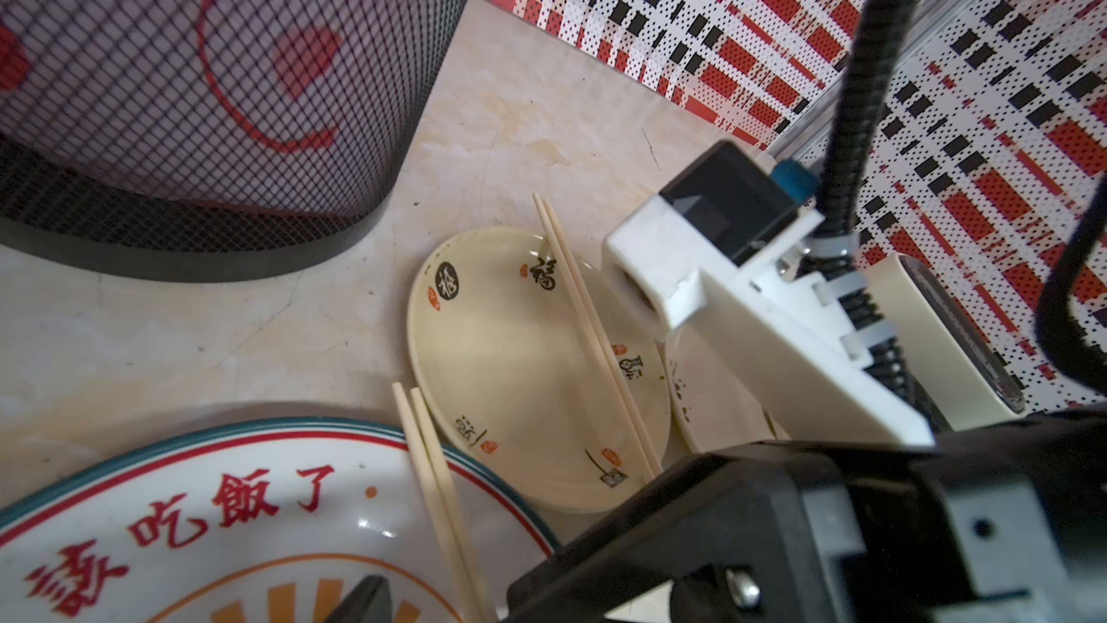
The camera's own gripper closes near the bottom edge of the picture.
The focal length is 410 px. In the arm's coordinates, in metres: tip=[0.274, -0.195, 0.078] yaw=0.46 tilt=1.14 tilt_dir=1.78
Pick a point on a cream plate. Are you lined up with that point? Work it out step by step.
Cream plate: at (507, 354)
Spot straight below the gripper: (463, 612)
Offset right in the picture ≈ 0.022 m
Offset up in the picture ≈ 0.110 m
Picture right, in the arm's axes = (cos(yaw), sin(yaw)) = (cos(0.46), sin(0.46)) = (0.896, 0.444)
Picture up, in the arm's axes = (-sin(yaw), cos(yaw)) = (-0.444, 0.896)
Move = offset right × picture right + offset up × picture up = 0.022 × (0.896, 0.444) + 0.110 × (-0.444, 0.896) = (-0.029, 0.108) m
Goal = tip + move = (0.274, -0.195) + (-0.029, 0.108) = (0.245, -0.087) m
Length of the move = √((-0.029)² + 0.108²) = 0.112 m
Lined up (within 0.02 m)? 0.112 ≥ 0.02, so no
